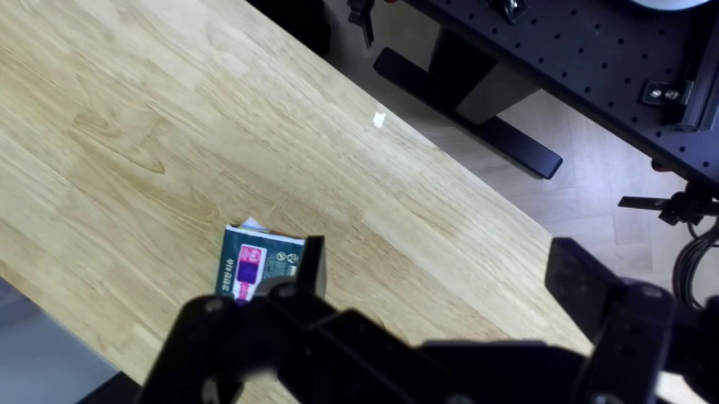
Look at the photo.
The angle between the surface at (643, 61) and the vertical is 88 deg.
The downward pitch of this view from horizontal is 84 deg.
